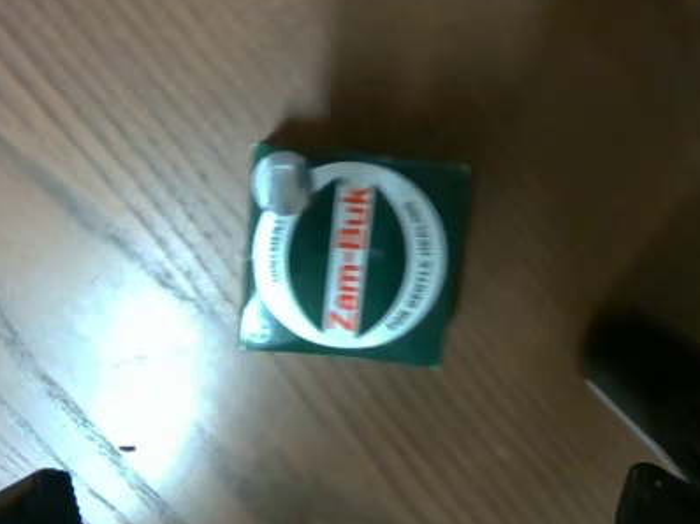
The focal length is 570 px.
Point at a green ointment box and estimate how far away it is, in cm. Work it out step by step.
Location: (352, 273)
Edge pixels: (249, 246), (455, 265)
Size in pixels = sqrt((455 - 249)^2 + (265 - 246)^2) = 207 px
Actual size ≈ 6.1 cm
Depth = focal length * actual size / size in pixels = 570 * 6.1 / 207 = 16.8 cm
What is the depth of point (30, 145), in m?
0.184
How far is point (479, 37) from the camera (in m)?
0.177
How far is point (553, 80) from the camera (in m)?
0.180
